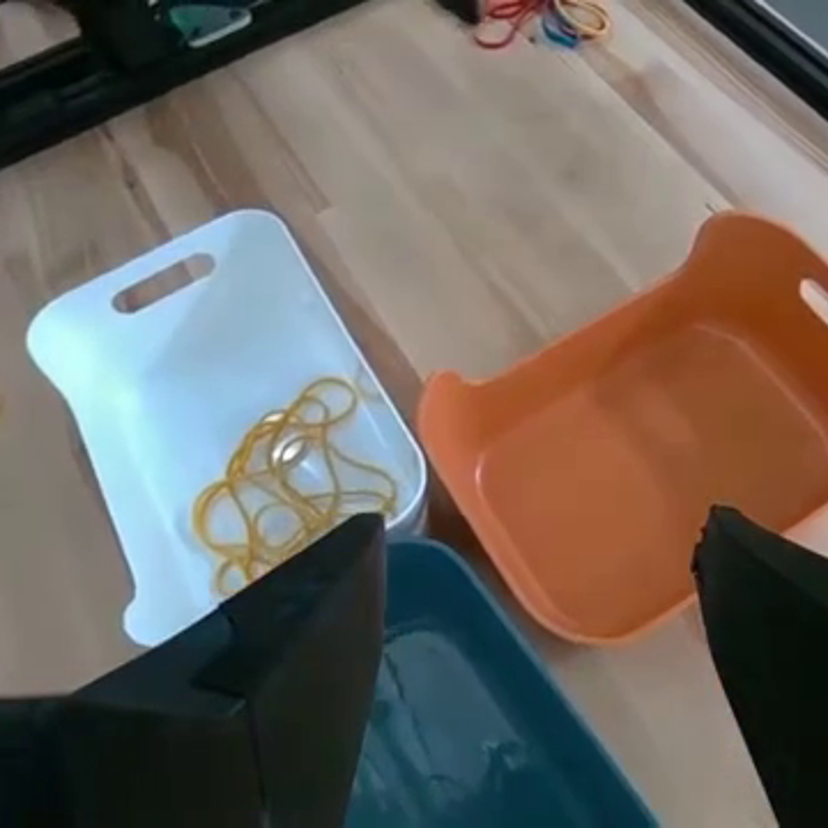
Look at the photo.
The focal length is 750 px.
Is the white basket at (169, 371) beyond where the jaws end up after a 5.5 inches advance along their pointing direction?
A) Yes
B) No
A
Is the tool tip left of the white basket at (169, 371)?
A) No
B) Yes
A
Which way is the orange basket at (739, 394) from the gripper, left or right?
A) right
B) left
A
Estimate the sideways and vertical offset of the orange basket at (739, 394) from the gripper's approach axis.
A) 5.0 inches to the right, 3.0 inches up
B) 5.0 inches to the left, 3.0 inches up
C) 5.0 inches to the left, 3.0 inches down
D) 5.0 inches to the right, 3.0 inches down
D
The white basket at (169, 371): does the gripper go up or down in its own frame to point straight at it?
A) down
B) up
A
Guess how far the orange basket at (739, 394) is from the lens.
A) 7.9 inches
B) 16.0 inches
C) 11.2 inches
B
